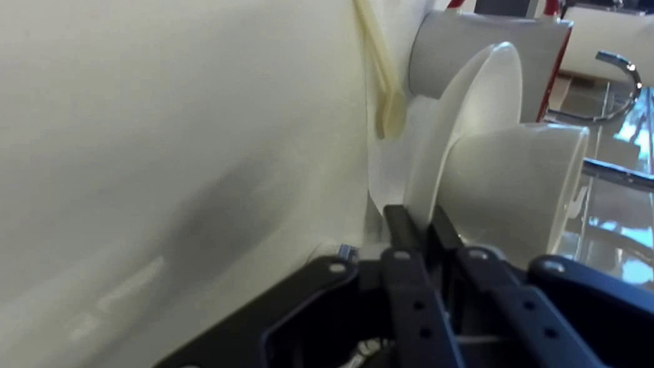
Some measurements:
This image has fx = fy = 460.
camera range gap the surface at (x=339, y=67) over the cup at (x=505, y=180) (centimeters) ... 8.9
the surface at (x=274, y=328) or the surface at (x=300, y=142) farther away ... surface at (x=300, y=142)
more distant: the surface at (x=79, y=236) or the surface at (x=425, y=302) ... surface at (x=79, y=236)
